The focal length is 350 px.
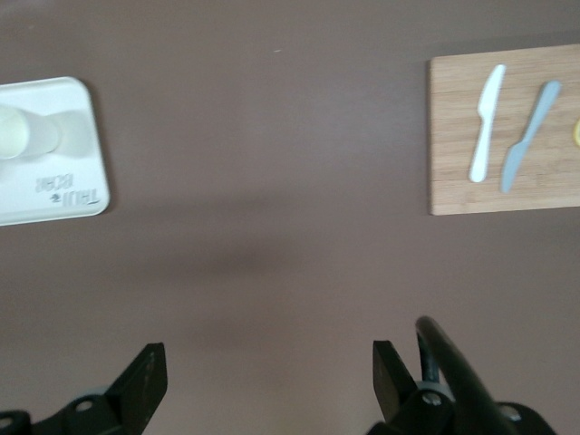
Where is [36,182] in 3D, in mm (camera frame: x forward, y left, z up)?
(583, 429, 61)

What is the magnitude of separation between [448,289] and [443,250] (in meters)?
0.069

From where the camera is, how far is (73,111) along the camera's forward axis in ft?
1.834

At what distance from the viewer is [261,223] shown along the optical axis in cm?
58.3

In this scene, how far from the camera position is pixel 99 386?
0.652 meters

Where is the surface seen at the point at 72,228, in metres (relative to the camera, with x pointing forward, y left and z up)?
(0.598, 0.377, -0.017)

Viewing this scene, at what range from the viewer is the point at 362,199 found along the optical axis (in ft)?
1.864

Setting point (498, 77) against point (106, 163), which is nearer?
point (498, 77)

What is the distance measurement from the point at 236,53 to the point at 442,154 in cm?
35.3

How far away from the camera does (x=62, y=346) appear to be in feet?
2.097

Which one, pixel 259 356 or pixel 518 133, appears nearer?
pixel 518 133

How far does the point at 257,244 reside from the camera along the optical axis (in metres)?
0.589

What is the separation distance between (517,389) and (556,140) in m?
0.433

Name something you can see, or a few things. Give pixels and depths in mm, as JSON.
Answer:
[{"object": "tray", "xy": [54, 195], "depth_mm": 585}, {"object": "cup", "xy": [24, 135], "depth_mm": 497}]

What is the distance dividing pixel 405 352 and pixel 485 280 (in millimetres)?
183

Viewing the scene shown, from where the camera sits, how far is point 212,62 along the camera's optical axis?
54.0cm

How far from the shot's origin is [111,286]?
61.4cm

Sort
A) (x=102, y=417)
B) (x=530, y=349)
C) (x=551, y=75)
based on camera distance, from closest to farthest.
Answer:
(x=102, y=417)
(x=551, y=75)
(x=530, y=349)
